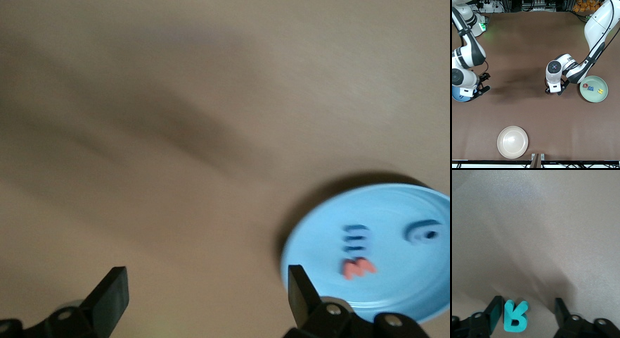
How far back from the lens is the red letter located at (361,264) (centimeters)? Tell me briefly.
Depth: 30.5 cm.
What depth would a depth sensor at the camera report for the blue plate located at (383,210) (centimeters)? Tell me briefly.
That's 28.0 cm.
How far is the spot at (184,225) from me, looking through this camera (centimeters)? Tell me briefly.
I'd say 31.5 cm.
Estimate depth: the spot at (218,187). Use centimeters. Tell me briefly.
Depth: 29.1 cm.
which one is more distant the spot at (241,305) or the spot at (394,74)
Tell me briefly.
Farther: the spot at (241,305)
